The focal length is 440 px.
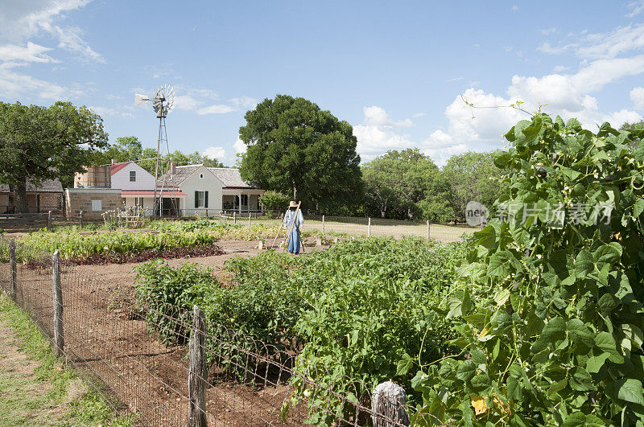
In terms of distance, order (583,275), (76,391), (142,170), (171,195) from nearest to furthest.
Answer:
(583,275) < (76,391) < (171,195) < (142,170)

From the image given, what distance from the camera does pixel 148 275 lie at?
6148mm

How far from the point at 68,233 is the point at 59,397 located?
11552 millimetres

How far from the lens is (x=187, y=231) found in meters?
17.2

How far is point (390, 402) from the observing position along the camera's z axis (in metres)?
2.10

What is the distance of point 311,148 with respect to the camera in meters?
37.3

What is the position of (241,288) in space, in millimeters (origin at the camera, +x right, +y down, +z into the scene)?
(-949, 887, 5188)

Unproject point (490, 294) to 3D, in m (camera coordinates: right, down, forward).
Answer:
(0.77, 0.37, 1.99)

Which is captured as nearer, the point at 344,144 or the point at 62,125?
the point at 62,125

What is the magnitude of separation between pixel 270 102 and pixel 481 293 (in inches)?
1614

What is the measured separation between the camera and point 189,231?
17.0 meters

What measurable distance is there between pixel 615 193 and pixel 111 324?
690 cm

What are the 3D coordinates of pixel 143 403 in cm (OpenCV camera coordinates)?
(-177, 189, 436)

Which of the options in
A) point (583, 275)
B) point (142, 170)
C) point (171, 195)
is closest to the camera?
point (583, 275)

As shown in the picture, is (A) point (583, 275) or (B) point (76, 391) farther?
(B) point (76, 391)

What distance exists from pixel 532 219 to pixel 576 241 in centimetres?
20

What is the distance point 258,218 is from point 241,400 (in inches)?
1378

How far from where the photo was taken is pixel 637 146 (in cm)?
159

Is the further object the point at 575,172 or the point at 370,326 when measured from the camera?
the point at 370,326

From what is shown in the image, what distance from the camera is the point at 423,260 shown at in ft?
20.9

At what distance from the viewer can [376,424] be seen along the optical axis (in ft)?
7.12

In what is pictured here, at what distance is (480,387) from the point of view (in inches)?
67.9

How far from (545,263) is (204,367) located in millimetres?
2662
